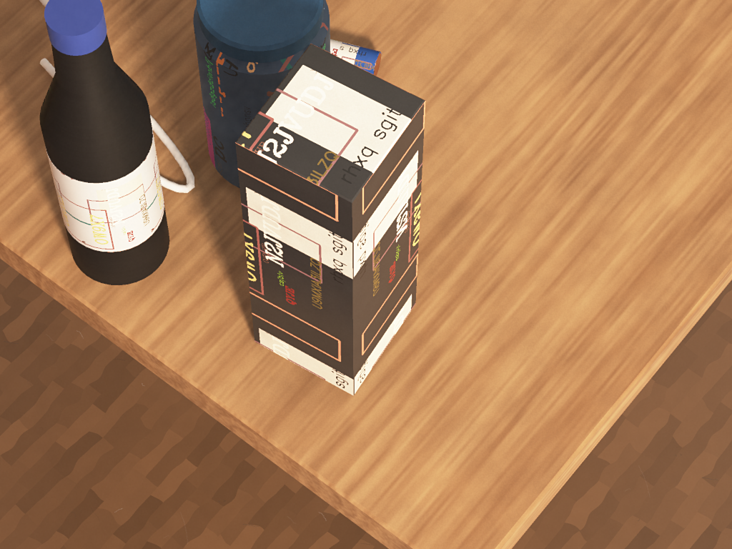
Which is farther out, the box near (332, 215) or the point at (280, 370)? Probably the point at (280, 370).
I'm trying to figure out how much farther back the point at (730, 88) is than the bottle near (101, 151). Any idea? 195 mm.
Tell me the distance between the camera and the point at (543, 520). About 2058 mm from the camera.
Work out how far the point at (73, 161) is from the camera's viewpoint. Somewhere near 1111 mm.
